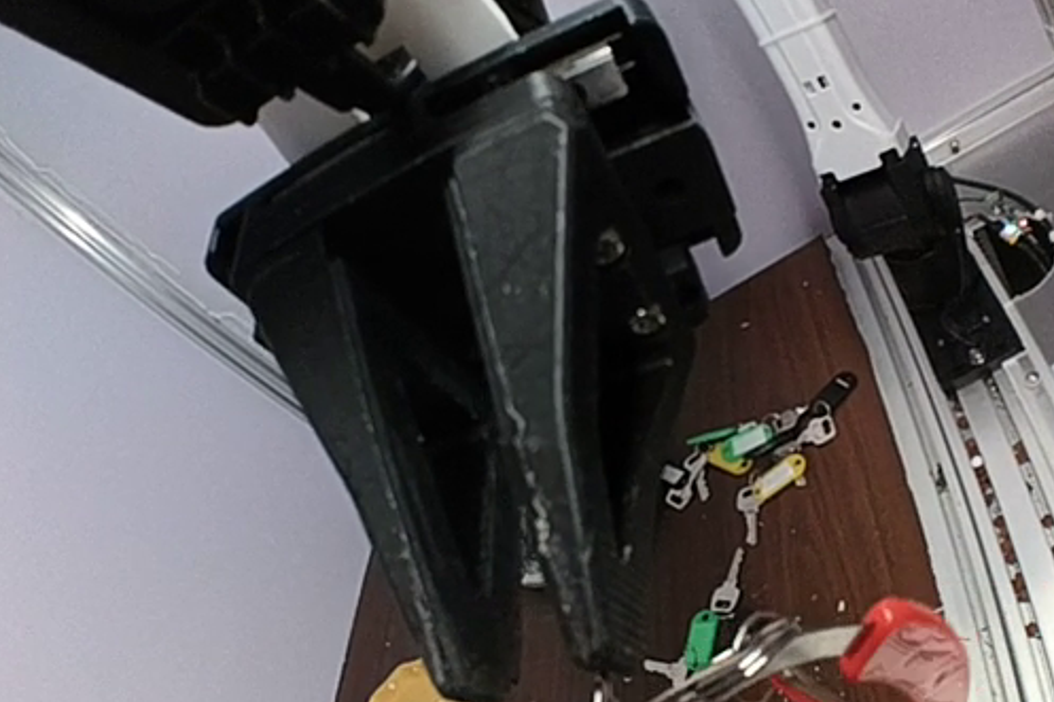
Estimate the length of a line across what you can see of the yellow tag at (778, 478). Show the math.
Actual span ≈ 4.6 cm
Opposite edges: (754, 493), (805, 462)
Span in pixels = √((805 − 754)² + (493 − 462)²) = 60 px
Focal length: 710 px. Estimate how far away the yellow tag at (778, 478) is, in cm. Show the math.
Distance = focal length × actual span ÷ span in pixels = 710 × 4.6 ÷ 60 = 54.4 cm
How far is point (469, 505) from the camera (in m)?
0.13
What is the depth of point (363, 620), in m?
0.85
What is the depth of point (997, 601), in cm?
36.6
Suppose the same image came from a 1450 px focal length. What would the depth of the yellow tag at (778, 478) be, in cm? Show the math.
Distance = focal length × actual span ÷ span in pixels = 1450 × 4.6 ÷ 60 = 111.2 cm
